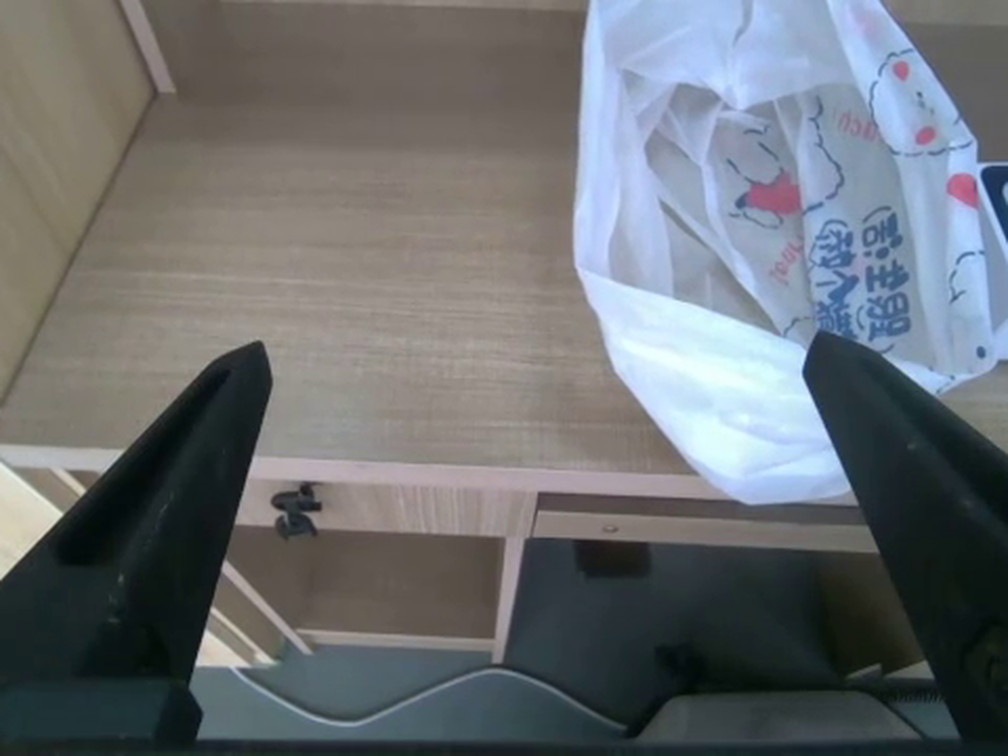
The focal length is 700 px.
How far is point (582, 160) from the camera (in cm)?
38.5
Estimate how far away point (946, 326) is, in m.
0.367
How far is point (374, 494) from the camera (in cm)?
45.3
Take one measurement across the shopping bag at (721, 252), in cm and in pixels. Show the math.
Real size ≈ 22.6 cm
Endpoints: (574, 252), (985, 252)
Apparent size = 985 - 574 = 411 px
